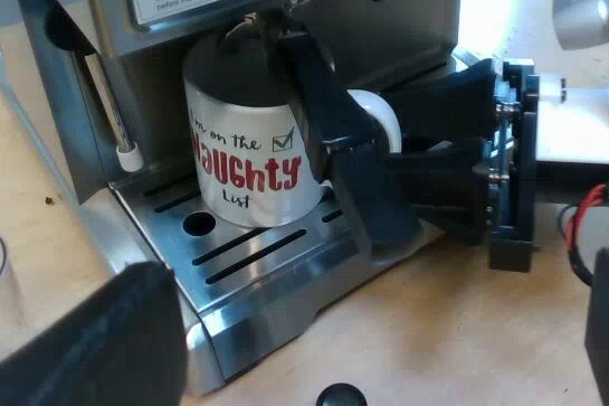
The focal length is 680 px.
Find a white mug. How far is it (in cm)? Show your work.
Pixel: (257, 182)
Edge pixels: (200, 42), (276, 225)
Apparent span = sqrt((276 - 200)**2 + (225 - 42)**2) = 198 px
Real span ~ 11.3 cm
Distance = focal length * real span / apparent span = 680 * 11.3 / 198 = 38.8 cm
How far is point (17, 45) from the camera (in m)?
0.382
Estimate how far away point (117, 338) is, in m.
0.093
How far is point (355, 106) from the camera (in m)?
0.274
